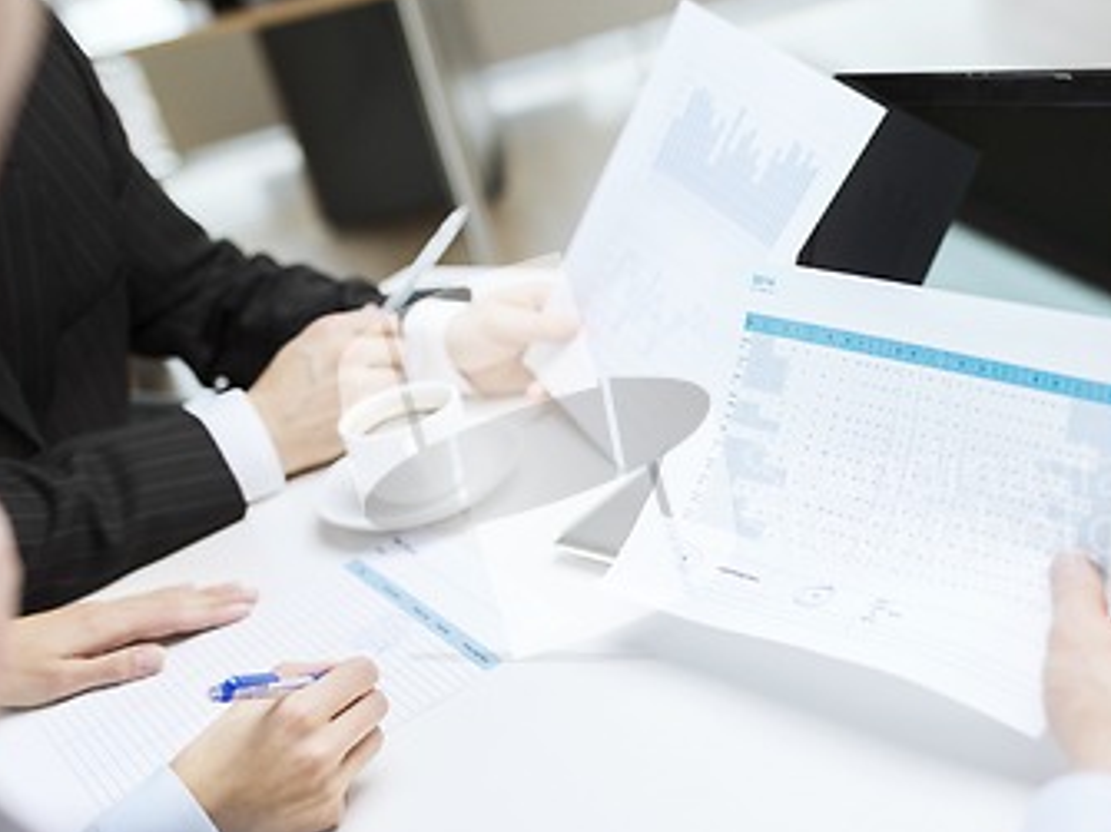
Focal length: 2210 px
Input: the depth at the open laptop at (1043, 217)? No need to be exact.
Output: Maybe 142cm.
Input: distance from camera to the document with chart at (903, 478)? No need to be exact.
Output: Its depth is about 127cm.
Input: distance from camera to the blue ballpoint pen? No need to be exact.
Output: Around 136cm.
